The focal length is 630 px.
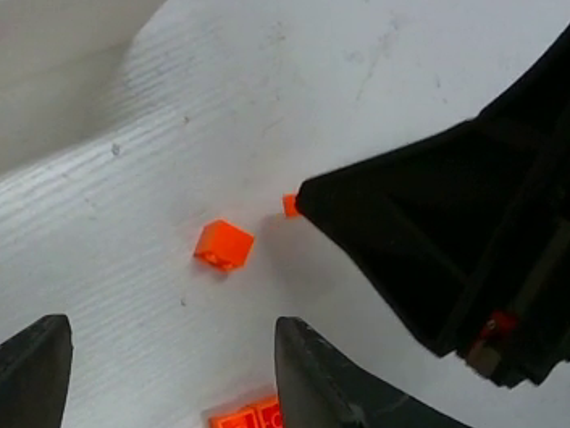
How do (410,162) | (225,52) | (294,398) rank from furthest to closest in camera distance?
1. (225,52)
2. (410,162)
3. (294,398)

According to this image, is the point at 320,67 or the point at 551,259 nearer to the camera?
the point at 551,259

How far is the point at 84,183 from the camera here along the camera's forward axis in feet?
0.75

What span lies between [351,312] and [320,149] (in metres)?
0.07

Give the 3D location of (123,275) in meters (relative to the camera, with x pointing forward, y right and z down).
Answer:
(0.230, -0.060, 0.023)

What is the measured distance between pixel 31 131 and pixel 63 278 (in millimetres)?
55

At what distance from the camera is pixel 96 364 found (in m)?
0.22

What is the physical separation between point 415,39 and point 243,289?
0.15 meters

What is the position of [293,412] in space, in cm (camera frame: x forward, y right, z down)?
(13.3, 0.2, 4.2)

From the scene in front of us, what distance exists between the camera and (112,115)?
24.0 centimetres

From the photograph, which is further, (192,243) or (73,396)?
(192,243)

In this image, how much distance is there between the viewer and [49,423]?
0.396 ft

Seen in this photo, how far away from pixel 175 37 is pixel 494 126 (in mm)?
141

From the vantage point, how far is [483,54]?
0.34 m

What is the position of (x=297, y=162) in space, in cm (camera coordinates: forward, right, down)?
(27.6, 0.5, -2.2)

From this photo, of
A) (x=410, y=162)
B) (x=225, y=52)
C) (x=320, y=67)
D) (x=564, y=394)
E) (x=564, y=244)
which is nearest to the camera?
(x=564, y=244)

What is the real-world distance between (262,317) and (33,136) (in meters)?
0.11

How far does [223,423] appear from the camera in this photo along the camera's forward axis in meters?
0.23

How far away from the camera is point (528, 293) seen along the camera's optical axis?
160mm

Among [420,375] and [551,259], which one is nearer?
[551,259]

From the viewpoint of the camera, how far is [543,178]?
0.15 m

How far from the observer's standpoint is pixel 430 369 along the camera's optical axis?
11.36 inches

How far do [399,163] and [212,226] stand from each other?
78 millimetres
